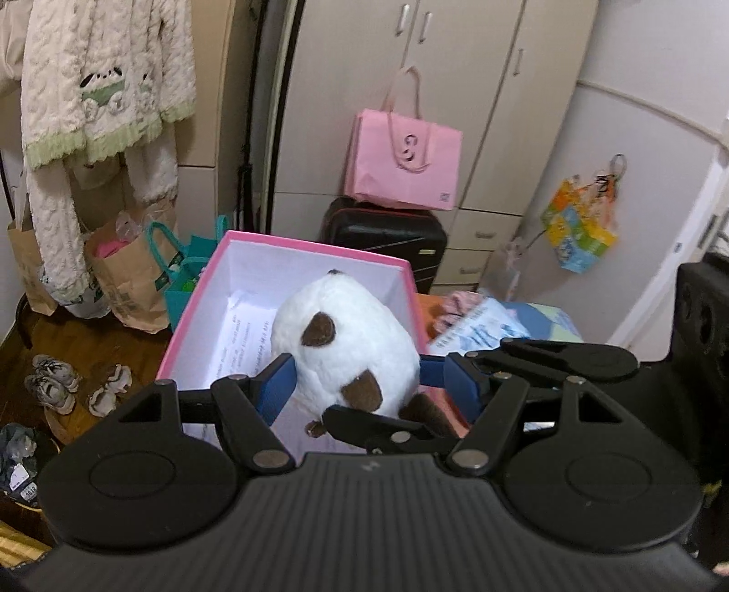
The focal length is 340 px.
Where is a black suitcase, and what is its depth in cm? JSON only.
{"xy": [411, 235], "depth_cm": 95.9}
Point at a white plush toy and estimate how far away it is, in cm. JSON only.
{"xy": [355, 358], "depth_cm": 14.3}
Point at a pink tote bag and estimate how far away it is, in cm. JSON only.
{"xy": [403, 161], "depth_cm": 91.7}
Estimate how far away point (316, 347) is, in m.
0.14
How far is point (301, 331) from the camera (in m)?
0.15
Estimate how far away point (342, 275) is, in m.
0.17
